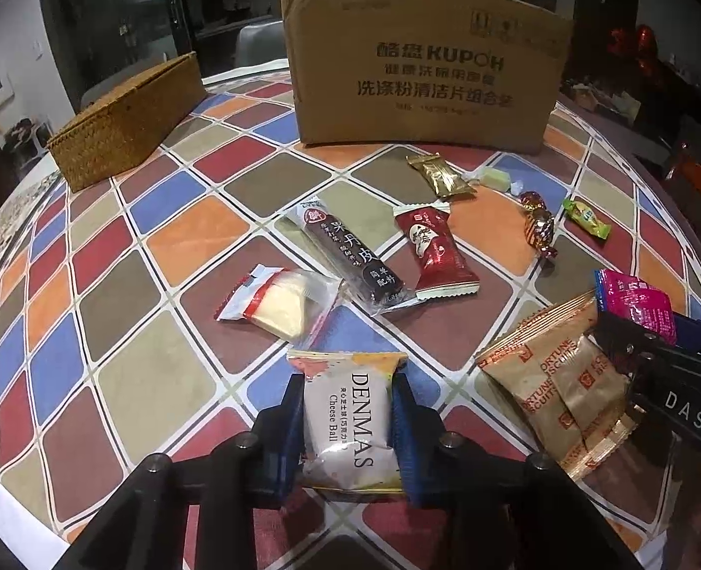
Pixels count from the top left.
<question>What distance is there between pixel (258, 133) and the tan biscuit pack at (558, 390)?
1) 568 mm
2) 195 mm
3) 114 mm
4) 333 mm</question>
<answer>4) 333 mm</answer>
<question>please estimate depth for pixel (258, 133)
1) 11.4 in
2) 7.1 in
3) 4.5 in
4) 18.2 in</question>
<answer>1) 11.4 in</answer>
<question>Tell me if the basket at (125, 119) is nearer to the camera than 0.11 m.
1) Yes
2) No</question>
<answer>2) No</answer>
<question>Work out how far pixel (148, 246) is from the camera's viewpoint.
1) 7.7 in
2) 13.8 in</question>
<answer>1) 7.7 in</answer>
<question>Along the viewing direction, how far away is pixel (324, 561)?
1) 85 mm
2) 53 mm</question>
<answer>1) 85 mm</answer>
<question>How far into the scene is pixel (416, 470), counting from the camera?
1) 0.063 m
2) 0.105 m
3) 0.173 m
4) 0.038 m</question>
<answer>1) 0.063 m</answer>
